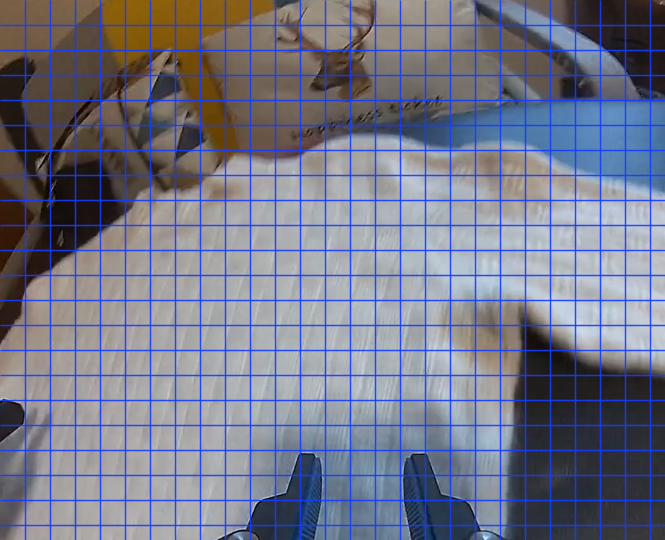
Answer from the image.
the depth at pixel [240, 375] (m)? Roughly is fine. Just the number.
0.21
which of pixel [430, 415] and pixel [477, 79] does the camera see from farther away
pixel [477, 79]
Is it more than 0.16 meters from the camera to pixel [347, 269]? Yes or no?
Yes.
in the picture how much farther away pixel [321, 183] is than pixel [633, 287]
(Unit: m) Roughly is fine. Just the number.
0.14
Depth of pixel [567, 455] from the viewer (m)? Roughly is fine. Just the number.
0.13
